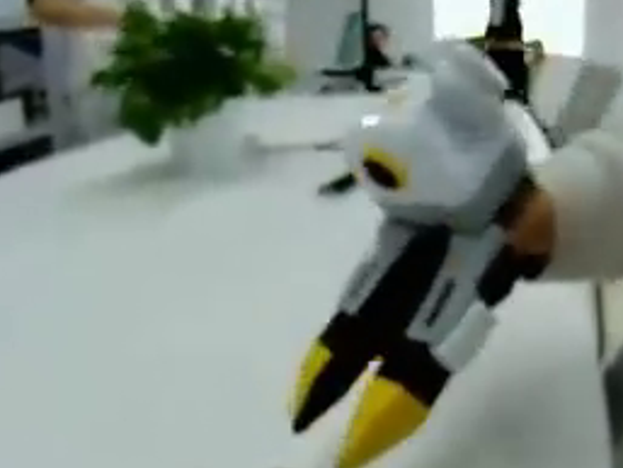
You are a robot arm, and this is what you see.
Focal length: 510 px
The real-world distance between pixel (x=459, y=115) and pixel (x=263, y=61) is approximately 69 centimeters.
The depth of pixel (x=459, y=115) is 22 centimeters.
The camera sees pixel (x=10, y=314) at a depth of 45 centimeters.
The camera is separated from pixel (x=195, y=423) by 30 centimeters.
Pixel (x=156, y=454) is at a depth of 28 centimeters.
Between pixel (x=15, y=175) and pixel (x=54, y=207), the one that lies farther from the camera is pixel (x=15, y=175).
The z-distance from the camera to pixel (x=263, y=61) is 84 centimeters.
